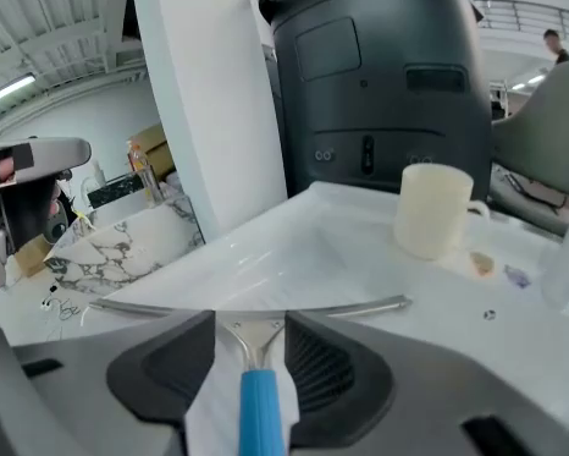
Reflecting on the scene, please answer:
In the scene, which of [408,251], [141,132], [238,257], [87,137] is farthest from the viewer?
[87,137]

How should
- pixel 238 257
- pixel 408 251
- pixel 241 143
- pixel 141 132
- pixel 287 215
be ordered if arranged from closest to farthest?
pixel 408 251
pixel 238 257
pixel 287 215
pixel 241 143
pixel 141 132

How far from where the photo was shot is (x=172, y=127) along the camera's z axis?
35.4 cm

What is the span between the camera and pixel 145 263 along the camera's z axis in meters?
0.44

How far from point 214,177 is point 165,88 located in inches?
9.43

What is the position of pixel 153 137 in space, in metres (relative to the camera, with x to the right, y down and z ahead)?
(-1.069, -0.765, 1.194)

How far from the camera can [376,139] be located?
37.2 centimetres

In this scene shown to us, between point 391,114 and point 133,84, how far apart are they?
167.05 inches

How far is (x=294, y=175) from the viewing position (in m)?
0.56

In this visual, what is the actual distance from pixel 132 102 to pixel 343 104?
403.7 cm

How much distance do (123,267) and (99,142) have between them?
3726mm

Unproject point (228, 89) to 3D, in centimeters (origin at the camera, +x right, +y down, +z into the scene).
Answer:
(-10.8, -29.6, 32.4)

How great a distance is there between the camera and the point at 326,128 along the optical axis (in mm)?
429

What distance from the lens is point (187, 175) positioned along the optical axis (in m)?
0.41

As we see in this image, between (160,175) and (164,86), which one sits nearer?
(164,86)

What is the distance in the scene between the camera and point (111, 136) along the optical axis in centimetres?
224.4

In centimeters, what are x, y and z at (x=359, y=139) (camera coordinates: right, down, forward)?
(17.7, -19.7, 39.5)

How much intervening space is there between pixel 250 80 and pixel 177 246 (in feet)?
1.64

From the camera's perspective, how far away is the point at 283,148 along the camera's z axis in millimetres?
545

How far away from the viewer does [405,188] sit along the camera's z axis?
0.698 feet

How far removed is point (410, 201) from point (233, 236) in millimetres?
244

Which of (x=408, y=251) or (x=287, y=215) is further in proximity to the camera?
(x=287, y=215)

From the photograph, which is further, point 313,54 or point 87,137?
point 87,137
